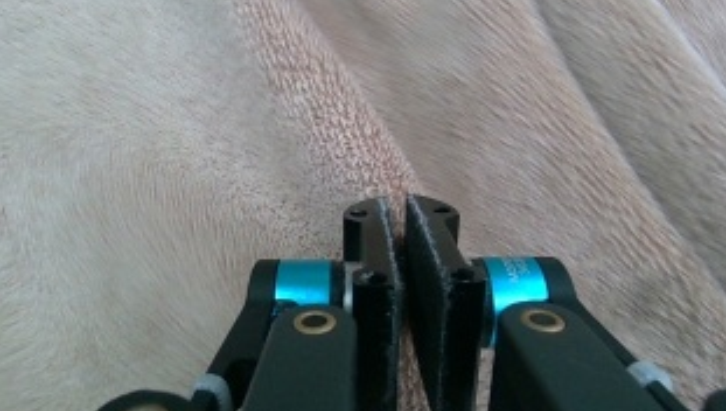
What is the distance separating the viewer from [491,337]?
0.270 ft

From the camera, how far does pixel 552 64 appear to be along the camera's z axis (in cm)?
16.5

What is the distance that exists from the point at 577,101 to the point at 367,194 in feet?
0.247

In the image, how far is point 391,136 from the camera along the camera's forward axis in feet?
0.500

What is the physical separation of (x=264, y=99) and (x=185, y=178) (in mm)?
35

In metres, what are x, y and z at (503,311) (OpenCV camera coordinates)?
(0.020, 0.015, 0.072)

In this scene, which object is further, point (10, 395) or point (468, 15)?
point (468, 15)

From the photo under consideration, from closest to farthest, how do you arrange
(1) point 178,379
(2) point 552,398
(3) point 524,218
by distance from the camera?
(2) point 552,398
(1) point 178,379
(3) point 524,218

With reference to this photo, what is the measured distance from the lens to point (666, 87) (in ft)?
0.523

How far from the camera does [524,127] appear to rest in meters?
0.156

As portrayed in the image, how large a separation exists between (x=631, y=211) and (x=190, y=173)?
127 mm

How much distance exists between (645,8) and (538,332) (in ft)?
0.483

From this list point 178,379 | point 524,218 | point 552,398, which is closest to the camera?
point 552,398

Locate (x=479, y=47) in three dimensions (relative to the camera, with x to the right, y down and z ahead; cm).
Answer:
(3.8, -5.1, 16.7)

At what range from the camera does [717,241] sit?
14.6 centimetres

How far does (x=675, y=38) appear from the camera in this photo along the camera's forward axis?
16.6 centimetres

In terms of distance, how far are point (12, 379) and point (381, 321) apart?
98 mm

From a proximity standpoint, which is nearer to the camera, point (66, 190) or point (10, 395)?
point (10, 395)

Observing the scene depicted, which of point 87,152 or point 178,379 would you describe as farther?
point 87,152

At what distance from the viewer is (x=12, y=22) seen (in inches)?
6.92

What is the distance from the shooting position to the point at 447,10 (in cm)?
17.3

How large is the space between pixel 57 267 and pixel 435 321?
0.108 metres

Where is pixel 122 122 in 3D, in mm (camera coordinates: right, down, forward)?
(-76, -26, 158)
